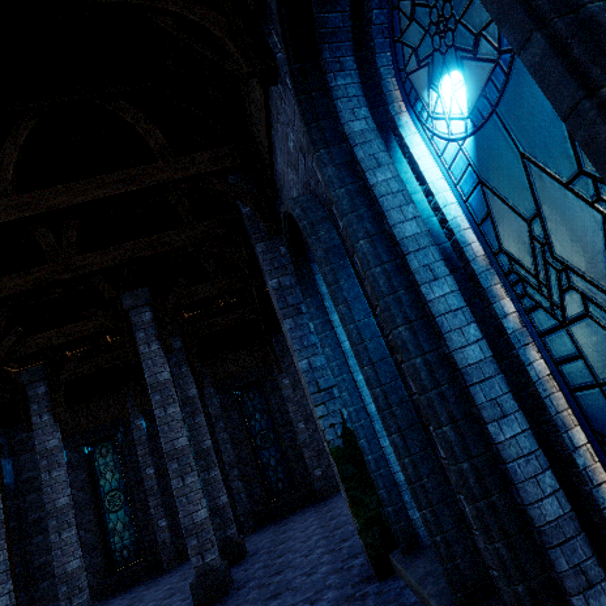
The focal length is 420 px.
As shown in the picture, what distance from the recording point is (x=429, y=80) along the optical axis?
2377mm

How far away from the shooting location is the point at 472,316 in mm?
2311

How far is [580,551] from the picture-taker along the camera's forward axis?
192cm

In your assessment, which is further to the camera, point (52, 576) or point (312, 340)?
point (52, 576)

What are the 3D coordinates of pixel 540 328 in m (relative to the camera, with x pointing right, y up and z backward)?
(1.28, -0.14, -2.14)

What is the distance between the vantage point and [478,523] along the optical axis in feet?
6.89

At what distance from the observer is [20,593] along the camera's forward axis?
15.5 m

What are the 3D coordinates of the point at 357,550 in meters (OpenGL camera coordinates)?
(1.08, -4.71, -8.06)

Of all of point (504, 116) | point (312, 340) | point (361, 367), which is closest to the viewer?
point (504, 116)

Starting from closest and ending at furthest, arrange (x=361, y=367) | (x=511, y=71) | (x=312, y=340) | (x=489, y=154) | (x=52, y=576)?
(x=511, y=71), (x=489, y=154), (x=361, y=367), (x=312, y=340), (x=52, y=576)

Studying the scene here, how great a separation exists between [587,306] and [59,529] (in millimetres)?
14376

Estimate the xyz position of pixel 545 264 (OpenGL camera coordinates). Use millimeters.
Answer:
(1199, 191, -1940)

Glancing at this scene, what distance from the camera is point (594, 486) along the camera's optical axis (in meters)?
2.00

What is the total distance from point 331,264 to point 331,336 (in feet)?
5.77

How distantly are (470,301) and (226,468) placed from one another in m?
16.6

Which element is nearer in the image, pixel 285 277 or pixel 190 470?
pixel 285 277

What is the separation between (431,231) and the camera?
2595 mm

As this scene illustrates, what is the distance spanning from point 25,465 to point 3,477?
1.43 meters

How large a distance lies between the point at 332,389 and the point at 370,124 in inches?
195

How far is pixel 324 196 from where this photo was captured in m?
3.99

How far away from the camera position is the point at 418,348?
7.75 ft

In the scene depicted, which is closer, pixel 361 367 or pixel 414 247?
pixel 414 247

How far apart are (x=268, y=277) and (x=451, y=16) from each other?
578 cm
